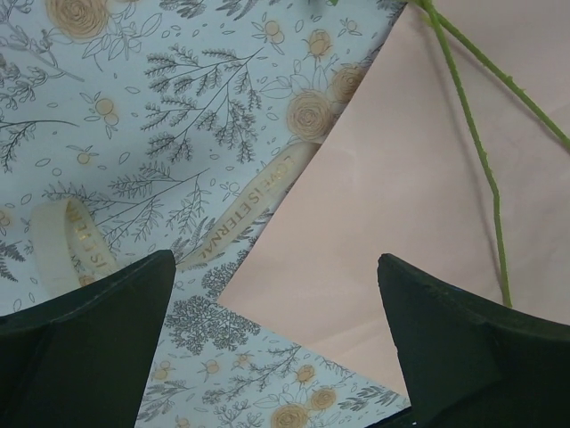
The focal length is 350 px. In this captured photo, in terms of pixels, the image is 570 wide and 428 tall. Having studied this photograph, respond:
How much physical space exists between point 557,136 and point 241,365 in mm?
373

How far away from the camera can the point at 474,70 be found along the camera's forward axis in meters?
0.299

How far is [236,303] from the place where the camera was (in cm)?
31.6

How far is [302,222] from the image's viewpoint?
0.306 meters

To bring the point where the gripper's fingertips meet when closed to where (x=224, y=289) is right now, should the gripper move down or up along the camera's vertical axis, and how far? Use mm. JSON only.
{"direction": "down", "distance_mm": 46}

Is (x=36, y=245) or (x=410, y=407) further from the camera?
(x=410, y=407)

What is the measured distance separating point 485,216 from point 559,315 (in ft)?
0.547

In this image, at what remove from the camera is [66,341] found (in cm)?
7.5

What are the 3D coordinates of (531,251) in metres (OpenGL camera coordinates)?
(0.263, -0.035, -0.359)

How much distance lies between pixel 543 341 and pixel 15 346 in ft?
0.296

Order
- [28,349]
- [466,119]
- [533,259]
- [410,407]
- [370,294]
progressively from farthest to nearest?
[410,407] > [533,259] > [370,294] > [466,119] > [28,349]

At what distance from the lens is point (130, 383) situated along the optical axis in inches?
4.21

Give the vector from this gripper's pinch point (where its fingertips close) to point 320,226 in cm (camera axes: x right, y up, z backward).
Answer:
(3.9, 0.9, -16.1)

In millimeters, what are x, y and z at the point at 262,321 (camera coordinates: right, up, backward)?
(-15, -97, -325)

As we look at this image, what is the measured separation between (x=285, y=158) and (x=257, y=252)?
8.5 cm

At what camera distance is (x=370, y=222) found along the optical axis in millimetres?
318

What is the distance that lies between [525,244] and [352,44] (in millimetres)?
268

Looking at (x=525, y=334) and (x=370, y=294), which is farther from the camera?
(x=370, y=294)

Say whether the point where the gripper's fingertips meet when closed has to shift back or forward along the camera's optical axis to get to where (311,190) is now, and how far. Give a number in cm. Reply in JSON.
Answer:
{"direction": "forward", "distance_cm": 15.0}

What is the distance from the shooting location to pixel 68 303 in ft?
0.287

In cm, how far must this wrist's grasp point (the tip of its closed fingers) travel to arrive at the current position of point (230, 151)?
15.5

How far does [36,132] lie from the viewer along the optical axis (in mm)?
255

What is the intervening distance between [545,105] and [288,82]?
9.64 inches

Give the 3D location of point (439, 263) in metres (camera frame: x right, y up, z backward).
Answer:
(0.159, -0.046, -0.343)

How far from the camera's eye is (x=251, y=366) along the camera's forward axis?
0.338m

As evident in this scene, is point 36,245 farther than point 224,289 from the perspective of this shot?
No

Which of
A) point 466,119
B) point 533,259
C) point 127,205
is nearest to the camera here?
point 127,205
